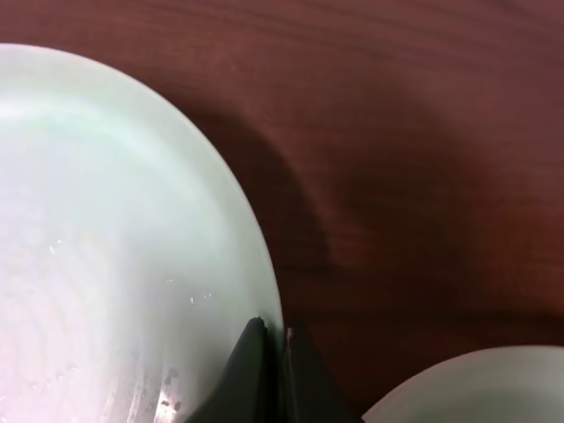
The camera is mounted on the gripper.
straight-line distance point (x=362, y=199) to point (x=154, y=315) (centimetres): 9.8
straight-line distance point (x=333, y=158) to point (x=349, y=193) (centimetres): 1.9
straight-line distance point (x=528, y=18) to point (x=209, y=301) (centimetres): 24.5
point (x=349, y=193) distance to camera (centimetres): 17.0
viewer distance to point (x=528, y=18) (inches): 9.0
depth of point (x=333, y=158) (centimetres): 17.6
